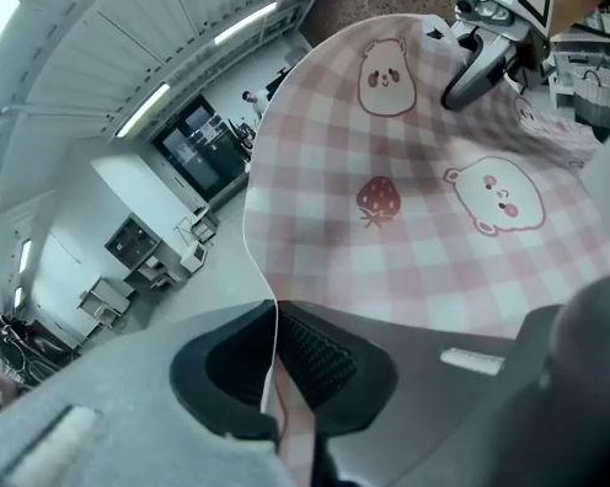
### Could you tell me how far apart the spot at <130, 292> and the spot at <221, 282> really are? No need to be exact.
8ft.

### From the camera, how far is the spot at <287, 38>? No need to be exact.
10ft.

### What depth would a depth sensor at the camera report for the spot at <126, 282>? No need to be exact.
7ft.

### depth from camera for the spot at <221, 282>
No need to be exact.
6ft.

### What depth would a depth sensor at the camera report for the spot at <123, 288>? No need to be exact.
8ft.

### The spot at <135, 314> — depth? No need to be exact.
7ft.

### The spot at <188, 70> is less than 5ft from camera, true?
No.

